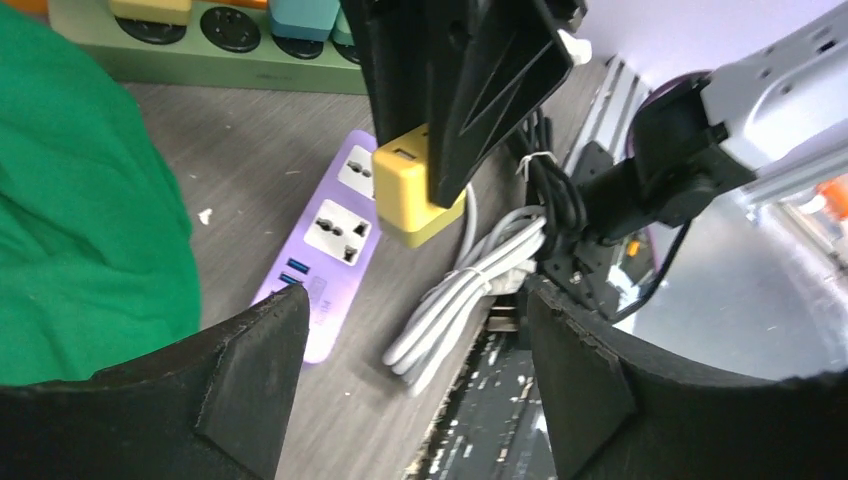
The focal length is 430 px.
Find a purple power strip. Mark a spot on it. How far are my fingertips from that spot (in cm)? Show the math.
Where the fingertips would meet: at (416, 294), depth ≈ 14.9 cm
Purple power strip: at (328, 249), depth ≈ 25.4 cm
Ahead = object depth - fingertip depth = 25.4 - 14.9 = 10.5 cm
Right of the fingertips ≈ -5.3 cm
Down from the fingertips ≈ -1.4 cm
Straight-line distance = √(ahead² + right² + down²) = √(10.5² + (-5.3)² + (-1.4)²) = 11.8 cm
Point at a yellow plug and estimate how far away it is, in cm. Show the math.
Position in the image: (413, 219)
Edges: (385, 144), (436, 232)
Size in pixels = √((436 - 385)² + (232 - 144)²) = 102 px
Physical size ≈ 4.7 cm
Depth = focal length · physical size / size in pixels = 430 · 4.7 / 102 = 19.8 cm
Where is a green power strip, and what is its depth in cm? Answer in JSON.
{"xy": [189, 62], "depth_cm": 26.6}
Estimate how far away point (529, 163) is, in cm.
35.7
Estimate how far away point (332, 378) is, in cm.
25.7
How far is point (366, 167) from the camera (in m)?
0.290
